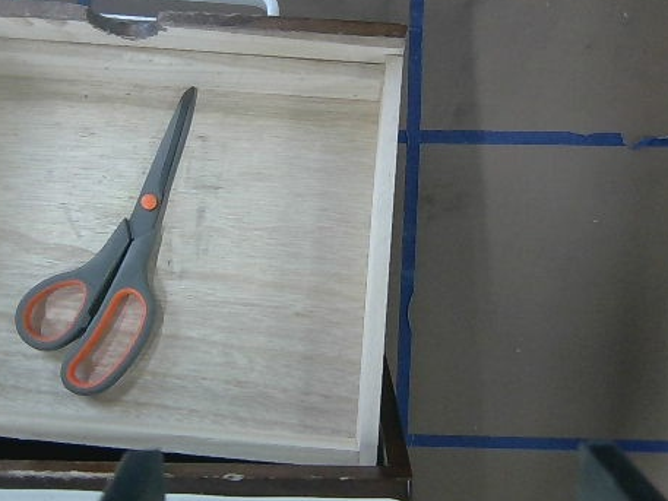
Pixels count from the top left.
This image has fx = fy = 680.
### Depth to the whole scissors seen at (116,278), please. Roughly is fine. Tell me briefly.
That's 16 inches.

### How far is point (627,462) from where the picture was taken? Roughly is fine. Tell me briefly.
Maybe 5 inches.

### depth from camera for point (361,485)
Roughly is fine. Tell me briefly.
Depth: 13 inches.

### Give me the direct distance from point (462,97) to the whole scissors seen at (116,278). Roughly is fine. Tell me briefly.
The distance is about 11 inches.

### How far is point (284,482) from point (627,462)? Roughly is fine. Tell me briefly.
Approximately 8 inches.

### Which is the more faraway one, point (284,482) or point (173,421)? Tell me briefly.
The more distant is point (173,421).

